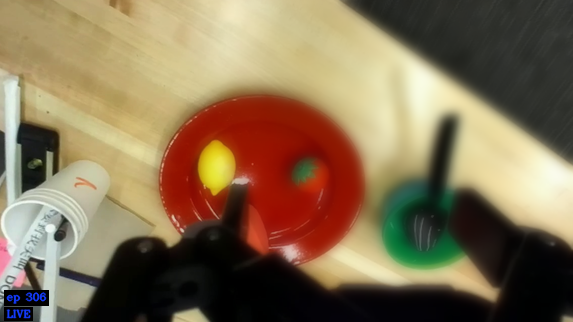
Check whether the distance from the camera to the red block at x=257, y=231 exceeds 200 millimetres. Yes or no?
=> yes
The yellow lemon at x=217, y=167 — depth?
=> 434 millimetres
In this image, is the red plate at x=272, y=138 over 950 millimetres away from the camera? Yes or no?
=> no
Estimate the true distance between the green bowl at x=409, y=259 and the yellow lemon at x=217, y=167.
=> 283 millimetres
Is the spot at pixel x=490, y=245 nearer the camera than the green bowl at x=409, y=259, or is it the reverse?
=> the spot at pixel x=490, y=245
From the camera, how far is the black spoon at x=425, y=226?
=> 472 millimetres
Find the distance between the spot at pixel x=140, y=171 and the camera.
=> 472 millimetres
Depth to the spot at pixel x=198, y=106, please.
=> 434 millimetres
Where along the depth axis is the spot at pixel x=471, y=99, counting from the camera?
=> 436 millimetres
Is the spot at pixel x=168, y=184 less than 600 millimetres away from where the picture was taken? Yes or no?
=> yes
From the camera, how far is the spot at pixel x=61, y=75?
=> 416 millimetres
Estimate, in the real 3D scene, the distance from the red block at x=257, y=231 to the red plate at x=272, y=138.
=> 121 millimetres
